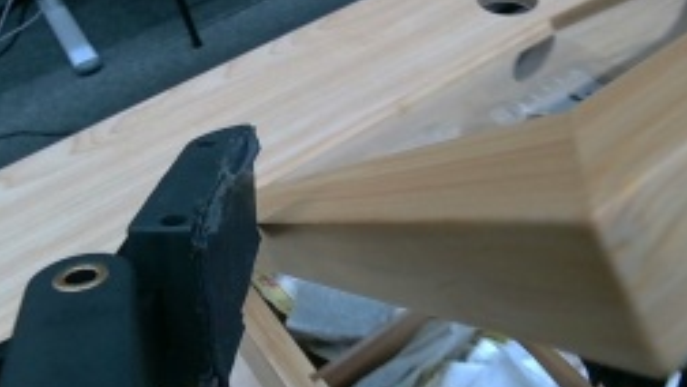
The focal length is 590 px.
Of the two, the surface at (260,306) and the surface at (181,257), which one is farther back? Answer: surface at (260,306)
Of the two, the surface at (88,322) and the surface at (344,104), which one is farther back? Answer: surface at (344,104)
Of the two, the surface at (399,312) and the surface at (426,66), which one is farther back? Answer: surface at (426,66)
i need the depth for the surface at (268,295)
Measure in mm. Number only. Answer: 234
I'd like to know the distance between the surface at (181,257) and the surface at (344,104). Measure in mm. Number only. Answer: 343
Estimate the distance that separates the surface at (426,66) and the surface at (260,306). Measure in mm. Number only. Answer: 268
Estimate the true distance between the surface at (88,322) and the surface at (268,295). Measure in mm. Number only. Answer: 170
